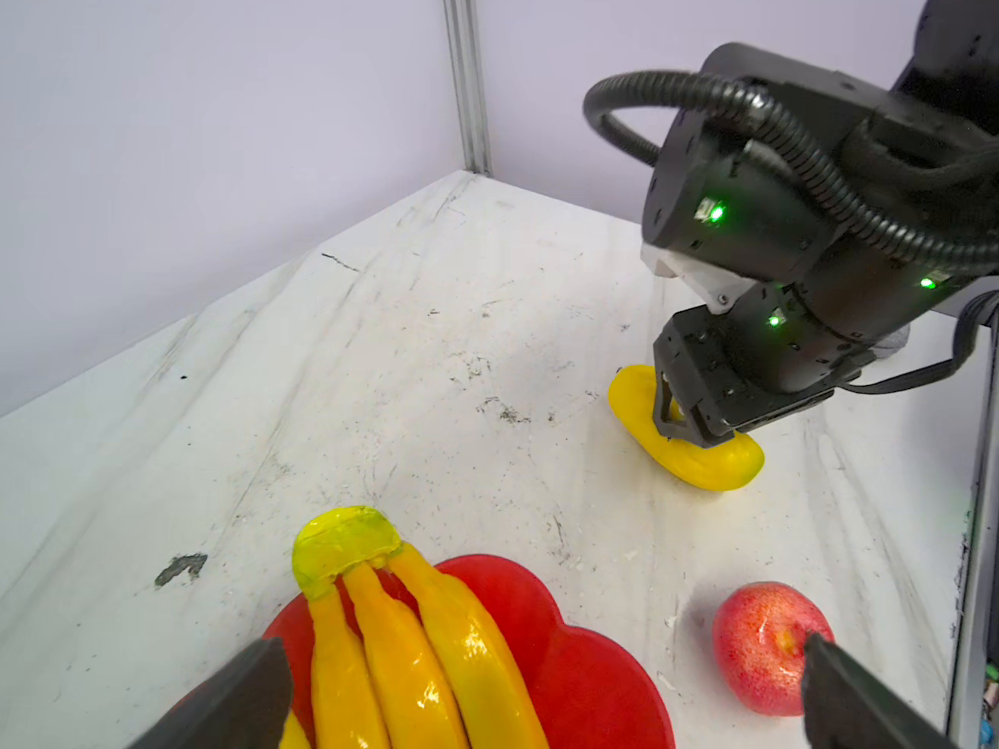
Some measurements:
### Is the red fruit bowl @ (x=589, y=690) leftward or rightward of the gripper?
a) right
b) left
a

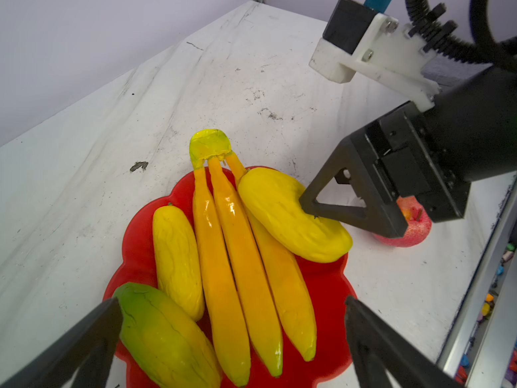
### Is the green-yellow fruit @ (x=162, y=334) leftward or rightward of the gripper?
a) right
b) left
b

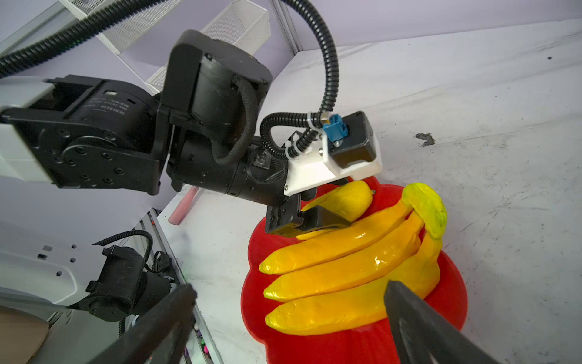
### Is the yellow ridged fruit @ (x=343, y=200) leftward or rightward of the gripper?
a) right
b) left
a

